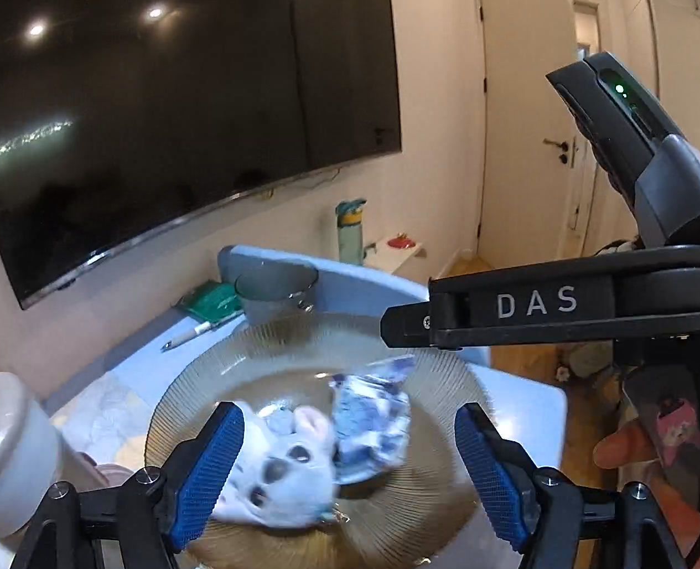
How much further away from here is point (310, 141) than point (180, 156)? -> 202 mm
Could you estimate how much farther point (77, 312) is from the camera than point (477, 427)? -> 261 mm
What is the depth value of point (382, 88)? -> 729 mm
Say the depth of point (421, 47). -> 936 mm
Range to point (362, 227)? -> 843 mm
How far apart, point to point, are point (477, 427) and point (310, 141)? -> 572 mm
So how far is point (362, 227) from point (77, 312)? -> 654 mm
